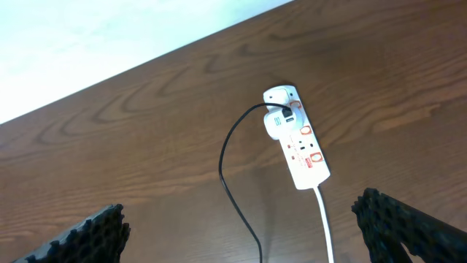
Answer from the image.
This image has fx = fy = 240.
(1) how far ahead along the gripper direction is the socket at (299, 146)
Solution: 32.4 cm.
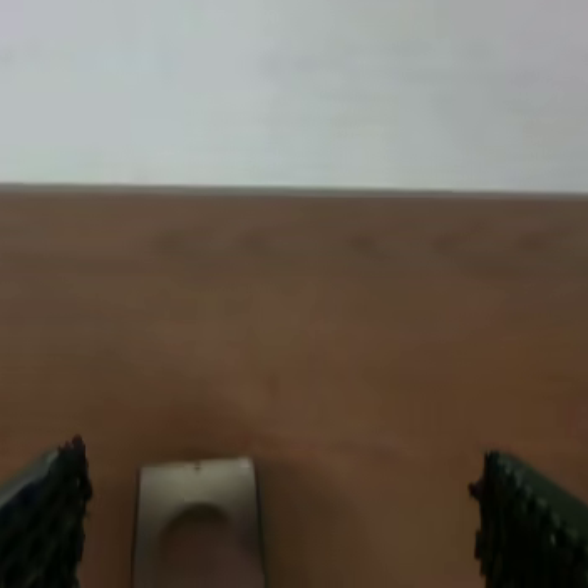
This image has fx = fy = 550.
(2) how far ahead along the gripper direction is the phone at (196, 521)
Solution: 16.8 cm.
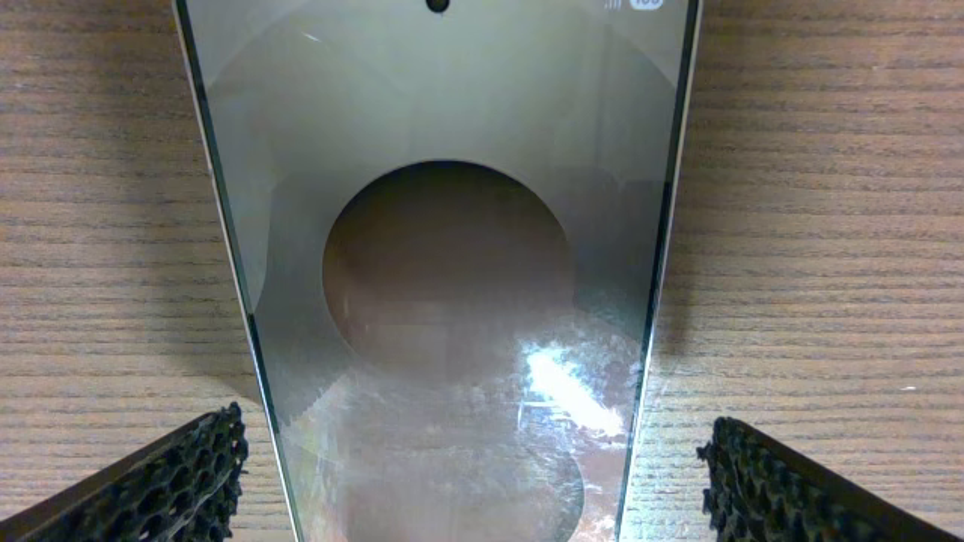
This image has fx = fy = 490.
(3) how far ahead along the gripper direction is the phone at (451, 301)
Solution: 1.5 cm.
